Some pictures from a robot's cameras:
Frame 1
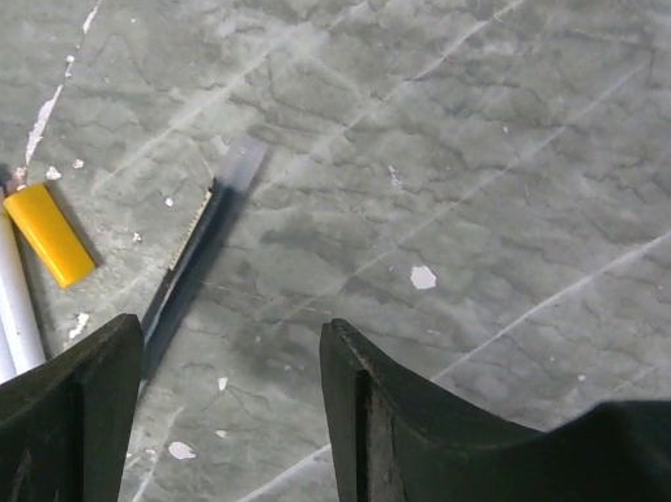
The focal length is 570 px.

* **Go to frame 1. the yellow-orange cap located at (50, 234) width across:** 1.3cm
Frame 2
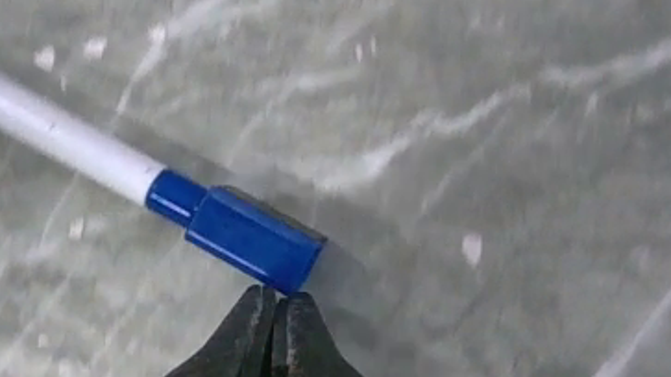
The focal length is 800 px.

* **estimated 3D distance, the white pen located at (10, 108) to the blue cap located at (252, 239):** 5.6cm
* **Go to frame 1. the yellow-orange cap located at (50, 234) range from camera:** 16.3cm
